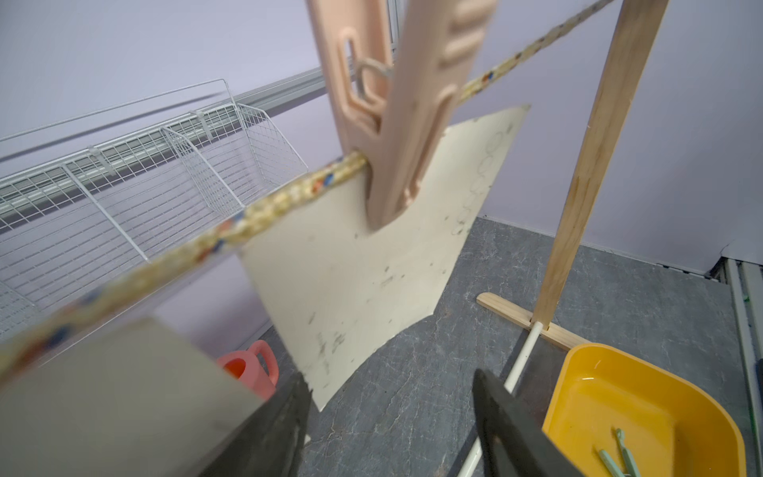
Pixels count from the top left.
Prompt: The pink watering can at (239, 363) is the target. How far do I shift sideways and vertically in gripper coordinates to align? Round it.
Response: 21 centimetres to the left; 25 centimetres down

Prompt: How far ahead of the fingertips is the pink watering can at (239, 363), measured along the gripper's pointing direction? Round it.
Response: 21 centimetres

